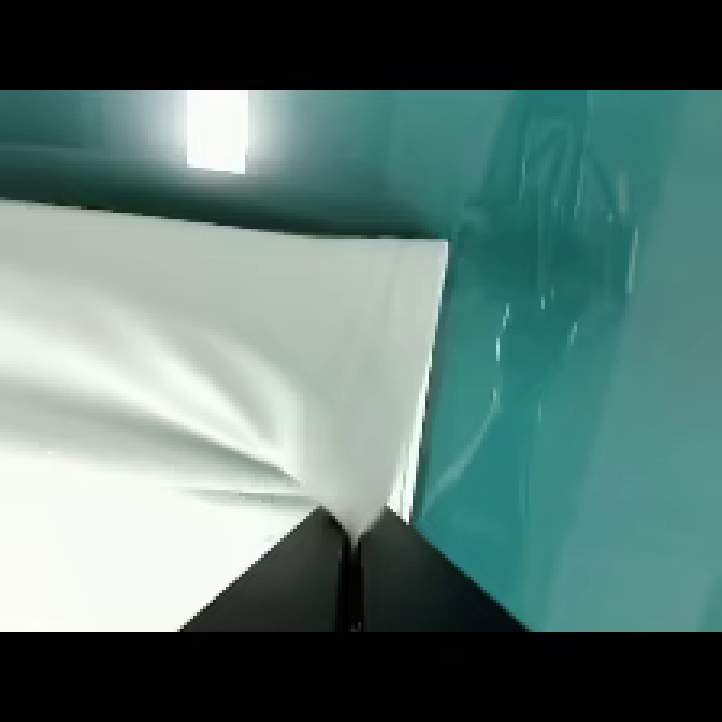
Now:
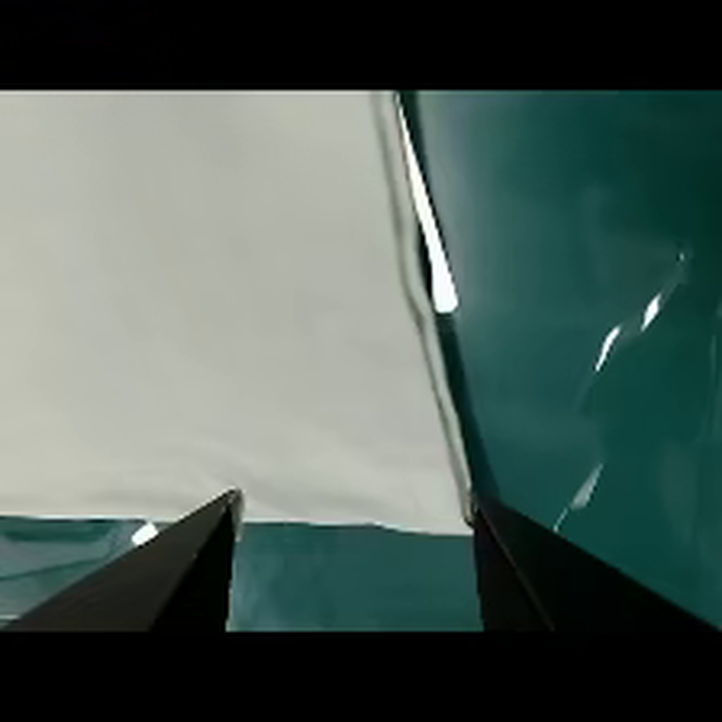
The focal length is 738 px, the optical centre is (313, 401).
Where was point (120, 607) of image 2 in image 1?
on the gripper
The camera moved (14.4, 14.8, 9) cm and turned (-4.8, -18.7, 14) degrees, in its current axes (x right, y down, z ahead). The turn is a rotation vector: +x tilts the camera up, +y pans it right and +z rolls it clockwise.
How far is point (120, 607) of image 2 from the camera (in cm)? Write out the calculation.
Match in image 1: it moves with the camera, so can't triangulate
Depth by eye: about 10.7 cm
